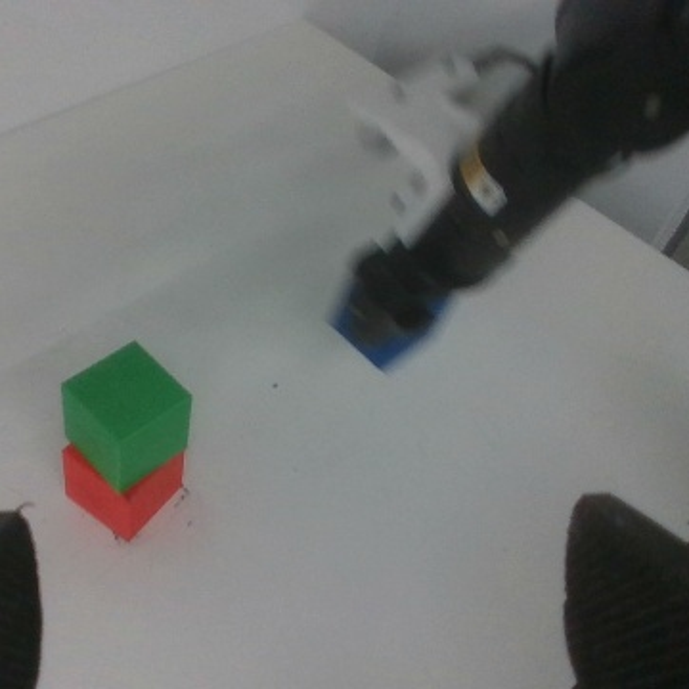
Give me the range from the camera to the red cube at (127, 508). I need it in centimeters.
48.0 cm
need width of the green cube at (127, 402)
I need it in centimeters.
6.3 cm
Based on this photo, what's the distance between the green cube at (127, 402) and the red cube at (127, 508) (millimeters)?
70 mm
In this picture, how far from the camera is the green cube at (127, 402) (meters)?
0.445 m
